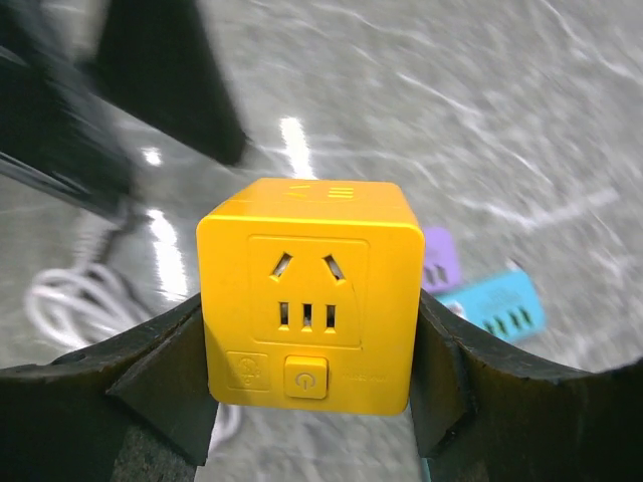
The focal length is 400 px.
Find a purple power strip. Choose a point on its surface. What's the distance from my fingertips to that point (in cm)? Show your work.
Where the fingertips would meet: pixel (314, 287), depth ≈ 14.9 cm
Purple power strip: pixel (440, 276), depth ≈ 30.0 cm
Ahead = object depth − fingertip depth = 30.0 − 14.9 = 15.1 cm
Right of the fingertips ≈ 9.0 cm
Down from the fingertips ≈ 1.0 cm
Total distance = √(ahead² + right² + down²) = √(15.1² + 9.0² + 1.0²) = 17.6 cm
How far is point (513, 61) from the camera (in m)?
0.373
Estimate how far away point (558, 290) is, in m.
0.339
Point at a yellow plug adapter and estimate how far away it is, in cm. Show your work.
Location: (311, 263)
Opposite edges: (201, 292), (418, 299)
Size in pixels = √((418 − 201)² + (299 − 292)²) = 217 px
True size ≈ 5.7 cm
Distance from the camera = focal length × true size ÷ size in pixels = 400 × 5.7 ÷ 217 = 10.5 cm
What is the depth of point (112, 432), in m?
0.068
